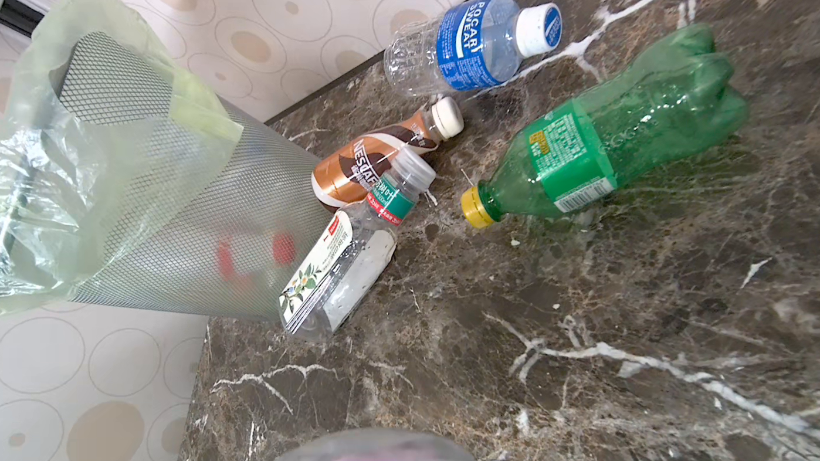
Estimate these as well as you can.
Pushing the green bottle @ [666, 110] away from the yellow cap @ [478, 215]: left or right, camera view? right
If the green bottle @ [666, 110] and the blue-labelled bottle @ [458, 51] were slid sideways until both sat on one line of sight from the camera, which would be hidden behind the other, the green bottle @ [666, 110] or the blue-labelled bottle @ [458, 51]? the blue-labelled bottle
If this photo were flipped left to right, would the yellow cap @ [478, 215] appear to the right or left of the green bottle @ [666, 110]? right
